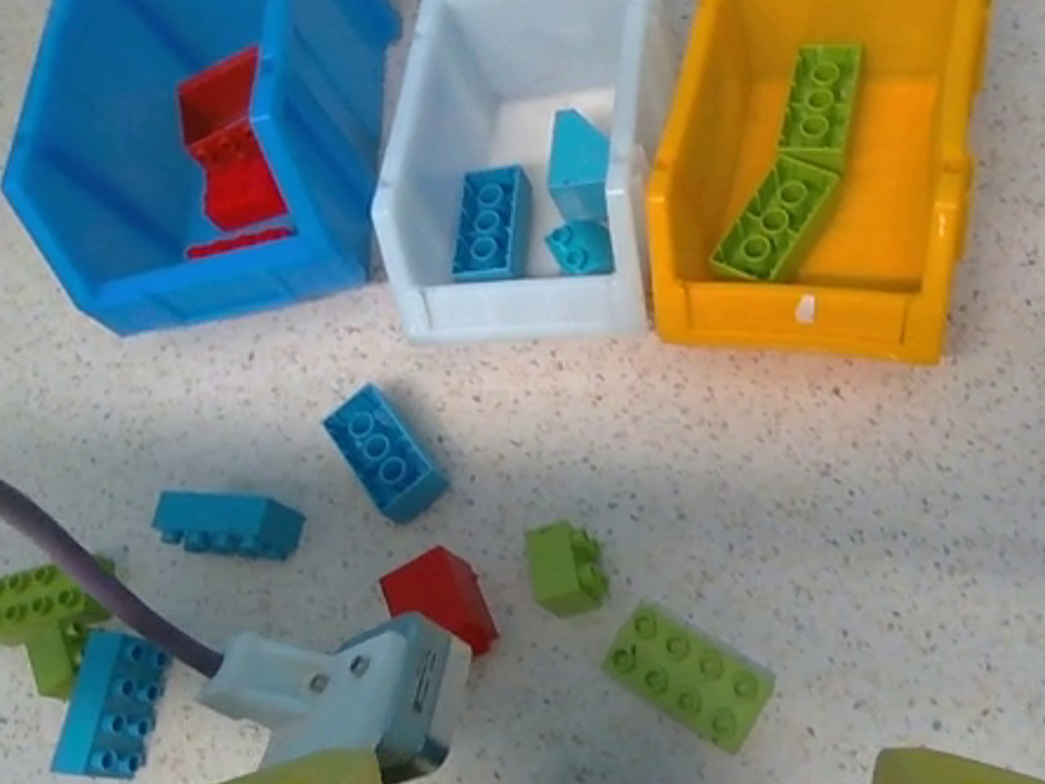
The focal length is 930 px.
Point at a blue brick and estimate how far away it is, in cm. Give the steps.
Location: (396, 467)
Edge pixels: (358, 476), (412, 434)
Span in the image = √((412 - 358)² + (476 - 434)²) = 68 px
Physical span ≈ 3.2 cm
Depth = focal length · physical span / span in the image = 930 · 3.2 / 68 = 43.8 cm
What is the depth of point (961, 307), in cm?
40.3
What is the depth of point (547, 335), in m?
0.421
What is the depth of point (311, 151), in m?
0.440
